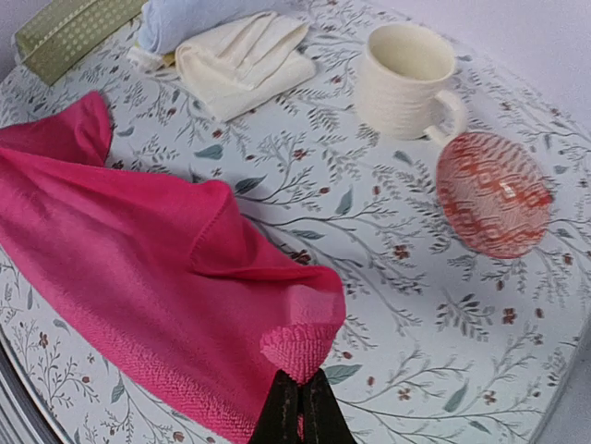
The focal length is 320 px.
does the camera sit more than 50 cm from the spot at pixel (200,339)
no
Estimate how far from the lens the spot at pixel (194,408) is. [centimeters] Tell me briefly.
The depth is 20 cm.
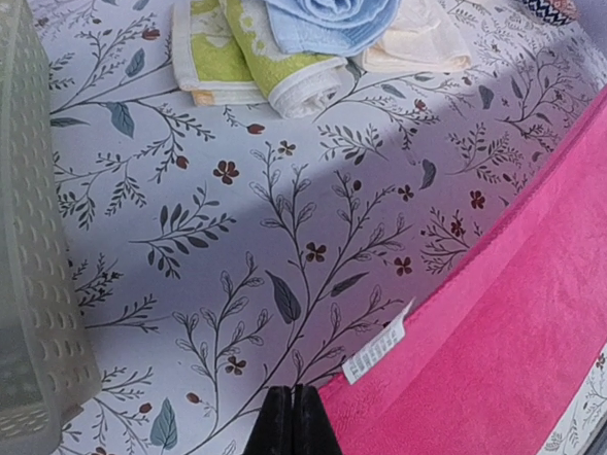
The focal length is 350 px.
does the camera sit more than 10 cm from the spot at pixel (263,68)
yes
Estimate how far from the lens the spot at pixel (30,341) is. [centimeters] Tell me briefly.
The depth is 11 cm.
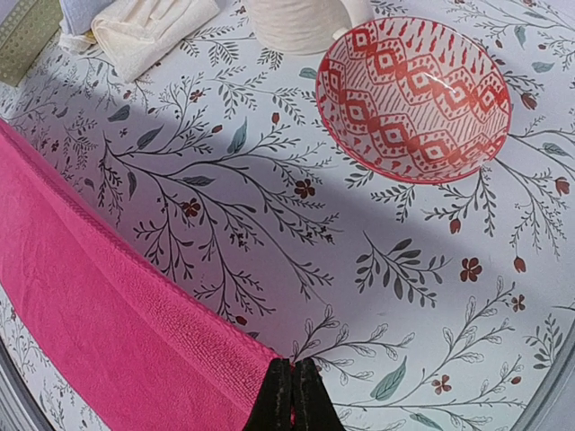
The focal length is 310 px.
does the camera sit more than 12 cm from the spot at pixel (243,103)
yes
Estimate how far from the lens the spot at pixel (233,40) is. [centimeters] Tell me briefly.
The depth is 26 cm.
